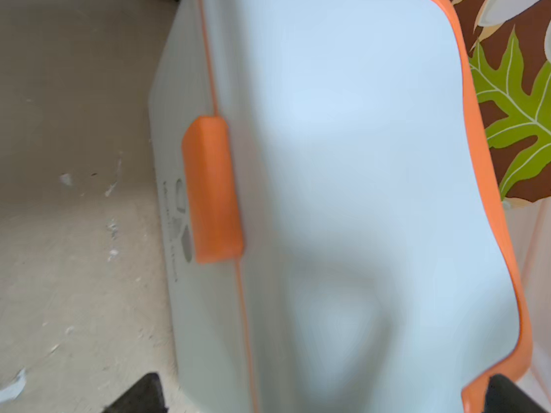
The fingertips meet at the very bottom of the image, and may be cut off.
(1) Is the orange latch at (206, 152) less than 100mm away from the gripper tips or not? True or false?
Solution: True.
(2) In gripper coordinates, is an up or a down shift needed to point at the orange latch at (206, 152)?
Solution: Up.
